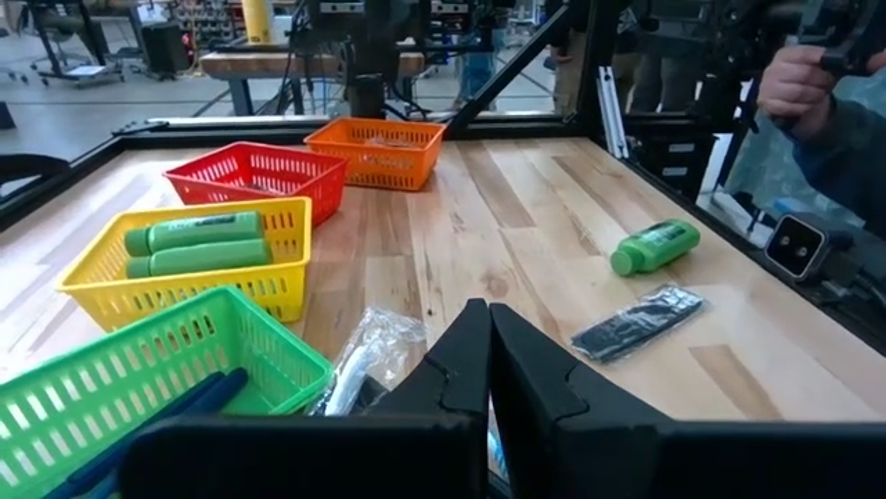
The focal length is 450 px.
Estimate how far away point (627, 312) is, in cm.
39.7
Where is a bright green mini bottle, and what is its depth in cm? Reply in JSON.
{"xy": [655, 246], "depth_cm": 44.9}
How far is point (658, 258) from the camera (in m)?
0.447
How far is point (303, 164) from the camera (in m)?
0.599
